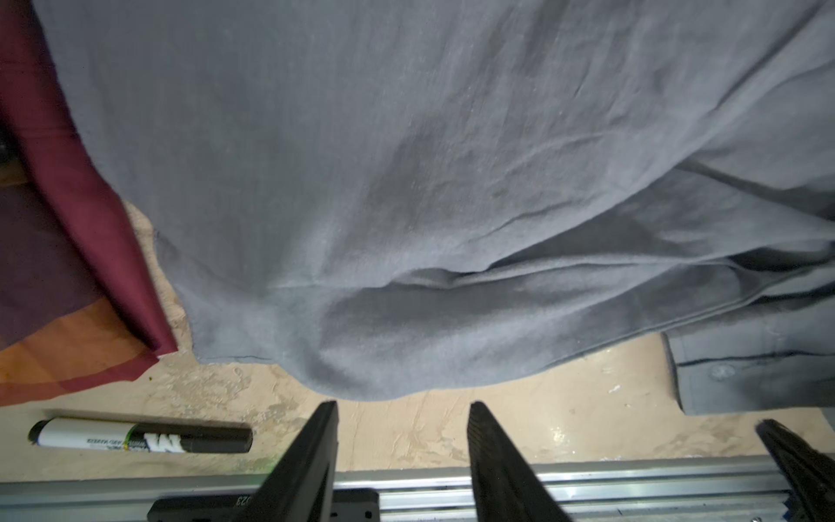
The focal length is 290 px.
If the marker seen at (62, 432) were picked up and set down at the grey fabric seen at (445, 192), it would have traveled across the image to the right.
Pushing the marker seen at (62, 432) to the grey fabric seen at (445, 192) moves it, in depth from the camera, closer
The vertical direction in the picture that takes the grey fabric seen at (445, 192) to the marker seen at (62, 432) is down.
